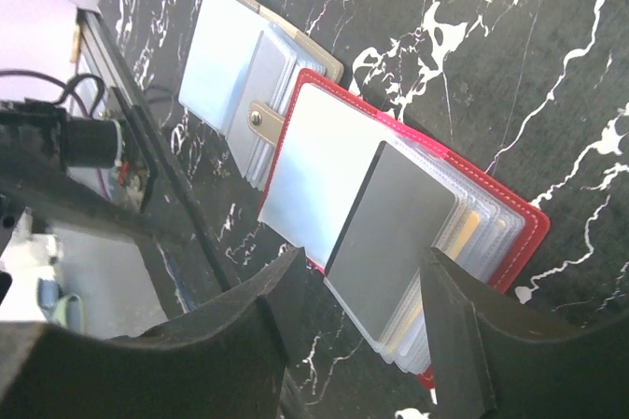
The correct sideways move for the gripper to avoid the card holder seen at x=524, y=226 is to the left.
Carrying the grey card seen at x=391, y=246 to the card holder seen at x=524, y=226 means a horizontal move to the right in the frame.
